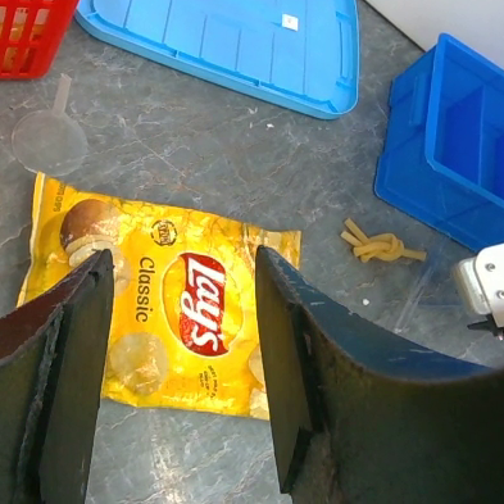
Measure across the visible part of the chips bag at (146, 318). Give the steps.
Real size ~ 16.1 cm
Edge pixels: (128, 402), (172, 207)
Size in pixels = sqrt((172 - 128)**2 + (402 - 207)**2) = 200 px
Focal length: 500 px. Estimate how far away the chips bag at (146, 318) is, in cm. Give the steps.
Distance from the camera = focal length * real size / size in pixels = 500 * 16.1 / 200 = 40.3 cm
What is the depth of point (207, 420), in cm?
39.4
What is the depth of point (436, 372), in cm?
6.0
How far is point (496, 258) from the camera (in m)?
0.36
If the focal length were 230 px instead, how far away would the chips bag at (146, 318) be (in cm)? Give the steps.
Distance from the camera = focal length * real size / size in pixels = 230 * 16.1 / 200 = 18.5 cm
